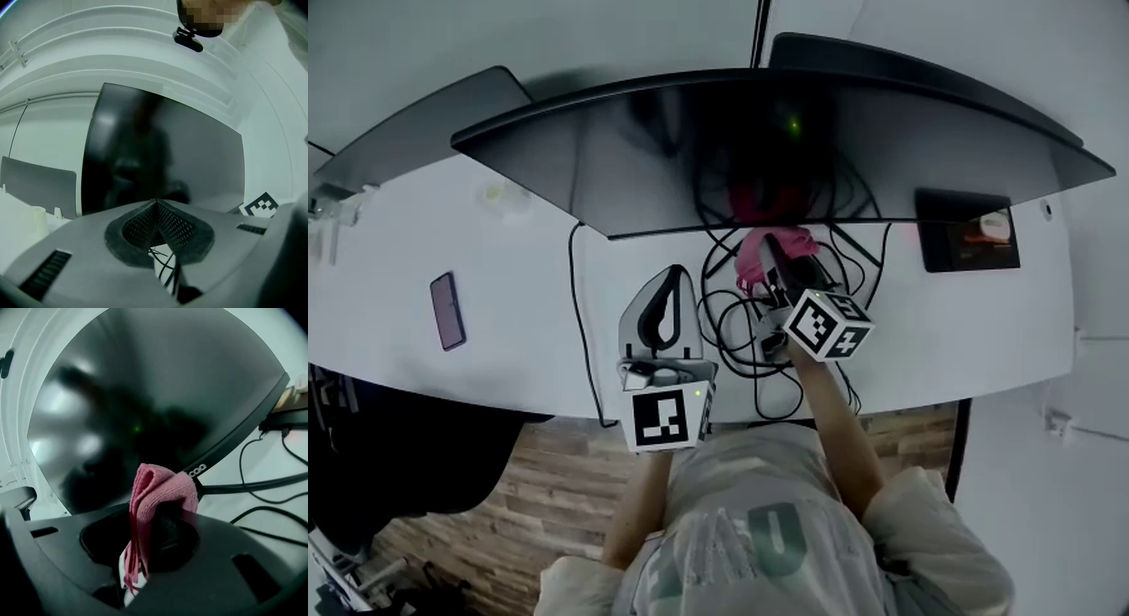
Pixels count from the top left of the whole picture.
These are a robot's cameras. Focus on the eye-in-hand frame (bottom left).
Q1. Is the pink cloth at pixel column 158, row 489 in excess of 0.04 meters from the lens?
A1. Yes.

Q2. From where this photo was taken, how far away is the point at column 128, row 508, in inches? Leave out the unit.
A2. 3.3

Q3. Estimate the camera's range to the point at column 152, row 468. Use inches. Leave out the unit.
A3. 3.2

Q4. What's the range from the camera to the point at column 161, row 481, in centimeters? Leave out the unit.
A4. 8.2

